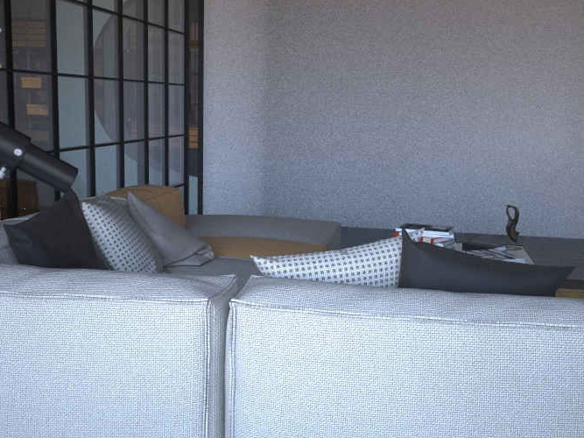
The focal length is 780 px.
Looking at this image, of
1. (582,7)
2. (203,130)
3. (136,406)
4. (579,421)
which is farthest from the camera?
(203,130)

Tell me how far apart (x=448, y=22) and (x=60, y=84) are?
12.3 ft

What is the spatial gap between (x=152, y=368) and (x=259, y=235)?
2.47 meters

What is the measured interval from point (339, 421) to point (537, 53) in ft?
18.0

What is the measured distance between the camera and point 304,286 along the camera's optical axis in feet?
6.07

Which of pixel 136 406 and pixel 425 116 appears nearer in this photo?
pixel 136 406

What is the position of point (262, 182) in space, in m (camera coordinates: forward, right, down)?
(7.04, -0.27, -0.33)

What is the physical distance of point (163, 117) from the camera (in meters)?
5.51

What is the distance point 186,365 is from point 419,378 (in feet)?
1.77

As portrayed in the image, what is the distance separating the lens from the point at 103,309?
183cm

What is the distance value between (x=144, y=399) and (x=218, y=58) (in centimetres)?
546

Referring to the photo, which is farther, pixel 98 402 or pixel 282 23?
pixel 282 23

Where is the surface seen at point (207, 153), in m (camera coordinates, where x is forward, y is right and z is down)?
(7.09, -0.76, -0.59)

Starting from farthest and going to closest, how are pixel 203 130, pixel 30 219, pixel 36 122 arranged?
1. pixel 203 130
2. pixel 36 122
3. pixel 30 219

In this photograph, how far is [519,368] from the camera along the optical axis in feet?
5.48

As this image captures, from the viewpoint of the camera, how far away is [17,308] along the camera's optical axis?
186 centimetres

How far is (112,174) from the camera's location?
466cm

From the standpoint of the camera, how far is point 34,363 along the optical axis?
184 cm

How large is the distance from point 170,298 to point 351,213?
5.20 metres

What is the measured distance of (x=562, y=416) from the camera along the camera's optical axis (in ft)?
5.44

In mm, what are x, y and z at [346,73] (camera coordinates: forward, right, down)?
(6780, 475, -1270)

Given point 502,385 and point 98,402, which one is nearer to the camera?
point 502,385

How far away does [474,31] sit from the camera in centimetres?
655
